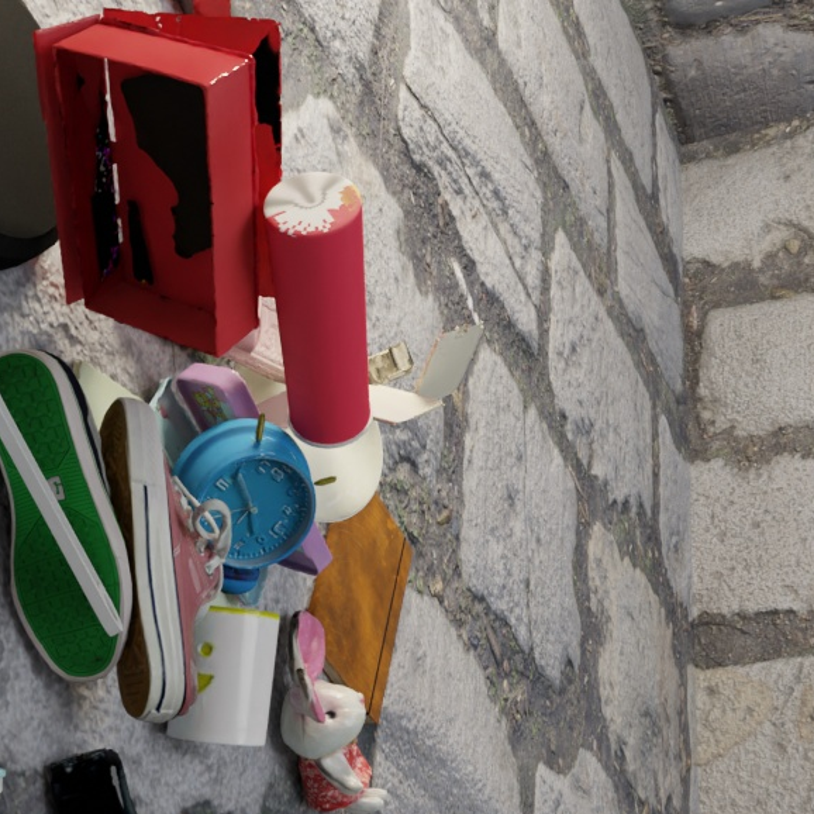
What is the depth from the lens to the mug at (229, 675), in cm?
103.5
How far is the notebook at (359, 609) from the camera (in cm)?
137.5
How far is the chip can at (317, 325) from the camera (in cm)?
95.7
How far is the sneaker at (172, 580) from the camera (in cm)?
94.1
